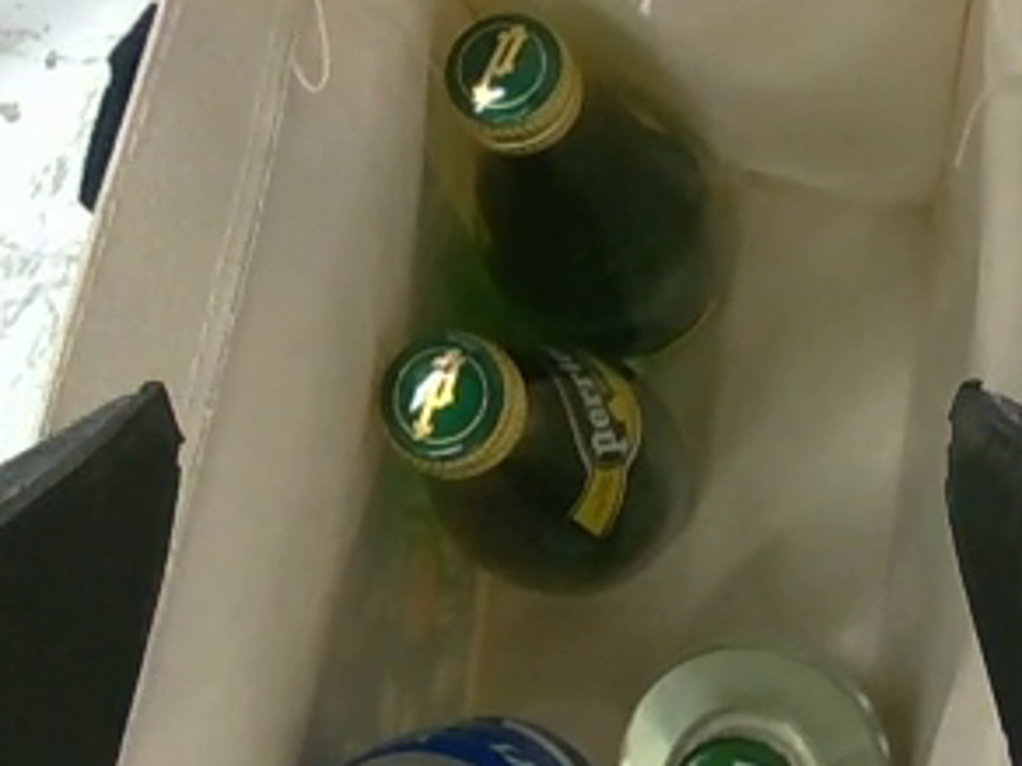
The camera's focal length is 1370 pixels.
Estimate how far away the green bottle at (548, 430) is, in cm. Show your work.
Real size ≈ 5.7 cm
Edges: (448, 531), (613, 365)
Size in the image = sqrt((613 - 448)^2 + (531 - 365)^2) = 234 px
Depth = focal length * real size / size in the image = 1370 * 5.7 / 234 = 33.4 cm
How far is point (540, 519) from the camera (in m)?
0.320
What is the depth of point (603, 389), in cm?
33.3
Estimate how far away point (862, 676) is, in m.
0.411
